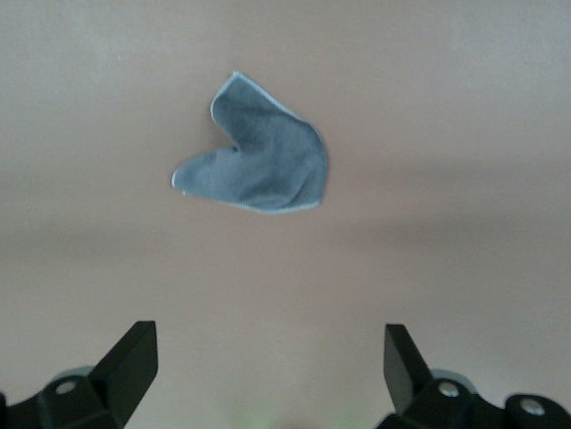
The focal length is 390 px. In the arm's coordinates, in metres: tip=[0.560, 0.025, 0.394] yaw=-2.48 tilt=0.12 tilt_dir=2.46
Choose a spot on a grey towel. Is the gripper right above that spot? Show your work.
Grey towel: at (271, 172)
Spot straight below the gripper: (282, 170)
Error right in the picture ~ -0.014 m
Error up in the picture ~ -0.004 m
Picture right, in the arm's axes = (cos(yaw), sin(yaw)) = (cos(-2.48), sin(-2.48)) = (-0.789, -0.614)
Picture up, in the arm's axes = (-sin(yaw), cos(yaw)) = (0.614, -0.789)
Move = error right * picture right + error up * picture up = -0.014 * (-0.789, -0.614) + (-0.004) * (0.614, -0.789) = (0.009, 0.012) m
Target = tip + move = (0.560, 0.025) + (0.009, 0.012) = (0.569, 0.037) m
Length of the move = sqrt(0.009**2 + 0.012**2) = 0.015 m
Lined up (within 0.02 m)? 0.015 < 0.02, so yes
